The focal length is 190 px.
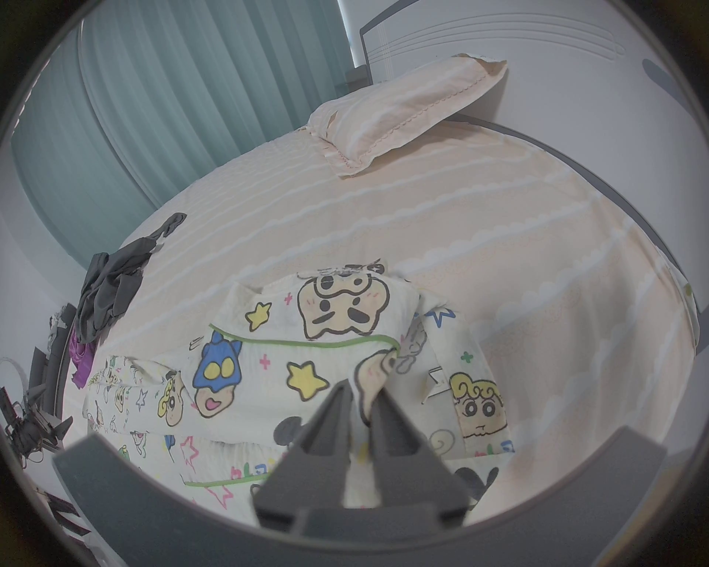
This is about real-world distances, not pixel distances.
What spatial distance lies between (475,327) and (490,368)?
31 millimetres

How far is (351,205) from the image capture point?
0.242m

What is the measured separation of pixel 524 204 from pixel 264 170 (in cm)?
56.8

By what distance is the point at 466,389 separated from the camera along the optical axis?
0.099 meters

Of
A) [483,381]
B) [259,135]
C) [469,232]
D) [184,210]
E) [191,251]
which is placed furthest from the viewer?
[259,135]

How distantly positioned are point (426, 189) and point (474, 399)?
243mm

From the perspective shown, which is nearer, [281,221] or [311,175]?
[281,221]

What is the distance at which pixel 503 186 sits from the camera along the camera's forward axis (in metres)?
0.205

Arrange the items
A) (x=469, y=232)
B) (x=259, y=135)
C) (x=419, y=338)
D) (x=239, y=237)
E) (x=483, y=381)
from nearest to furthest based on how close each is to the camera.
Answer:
(x=483, y=381) → (x=419, y=338) → (x=469, y=232) → (x=239, y=237) → (x=259, y=135)

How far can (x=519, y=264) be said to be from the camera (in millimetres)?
142

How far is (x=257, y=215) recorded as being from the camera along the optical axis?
28.7 cm

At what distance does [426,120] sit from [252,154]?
0.785 m

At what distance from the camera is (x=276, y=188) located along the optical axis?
0.336 m

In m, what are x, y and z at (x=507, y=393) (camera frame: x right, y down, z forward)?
(0.099, 0.071, 0.092)

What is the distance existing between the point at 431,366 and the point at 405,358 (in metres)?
0.018

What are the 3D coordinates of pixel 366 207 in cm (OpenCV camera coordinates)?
(1.6, -9.7, 23.3)

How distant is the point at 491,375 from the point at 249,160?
90.7cm

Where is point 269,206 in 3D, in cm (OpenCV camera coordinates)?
(-14.4, -13.1, 29.5)

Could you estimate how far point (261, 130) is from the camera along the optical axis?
0.990 metres

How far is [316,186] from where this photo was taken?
0.294m

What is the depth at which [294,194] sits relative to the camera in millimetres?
296

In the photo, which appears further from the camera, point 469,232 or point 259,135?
point 259,135

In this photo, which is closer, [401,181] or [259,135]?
[401,181]
